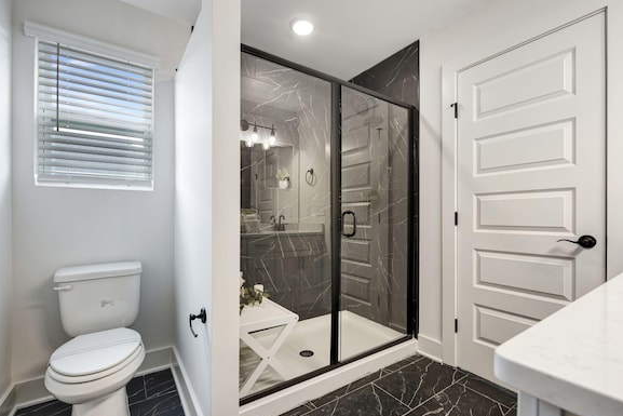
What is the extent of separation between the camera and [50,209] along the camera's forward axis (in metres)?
1.77

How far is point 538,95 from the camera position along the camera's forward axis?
1.74 metres

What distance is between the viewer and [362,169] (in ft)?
7.59

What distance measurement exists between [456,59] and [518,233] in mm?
1313

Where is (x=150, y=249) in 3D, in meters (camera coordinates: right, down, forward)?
(-1.19, 0.31, 2.08)

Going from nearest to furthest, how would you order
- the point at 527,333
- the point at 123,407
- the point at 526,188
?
the point at 527,333
the point at 123,407
the point at 526,188

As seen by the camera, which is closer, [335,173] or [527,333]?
[527,333]

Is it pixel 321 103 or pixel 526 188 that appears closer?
pixel 526 188

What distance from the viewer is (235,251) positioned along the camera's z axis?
1.33m

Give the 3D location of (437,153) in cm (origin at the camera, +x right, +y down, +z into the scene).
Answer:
(98, -42, 225)

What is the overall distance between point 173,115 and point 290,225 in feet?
4.04

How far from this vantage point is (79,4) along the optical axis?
189 cm

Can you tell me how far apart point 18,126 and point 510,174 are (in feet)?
10.0

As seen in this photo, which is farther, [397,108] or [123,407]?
[397,108]

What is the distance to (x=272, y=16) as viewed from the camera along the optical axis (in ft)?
7.05

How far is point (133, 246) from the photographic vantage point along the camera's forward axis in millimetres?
2017

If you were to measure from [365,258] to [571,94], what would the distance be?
162 cm

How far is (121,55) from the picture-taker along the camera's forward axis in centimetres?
199

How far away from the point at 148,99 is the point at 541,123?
2.61m

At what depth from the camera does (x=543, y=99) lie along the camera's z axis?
172cm

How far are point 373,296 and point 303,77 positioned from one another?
5.90ft

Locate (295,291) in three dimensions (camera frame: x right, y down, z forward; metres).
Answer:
(-0.13, 0.68, 2.30)

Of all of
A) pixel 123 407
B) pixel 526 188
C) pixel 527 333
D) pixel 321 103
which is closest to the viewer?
pixel 527 333
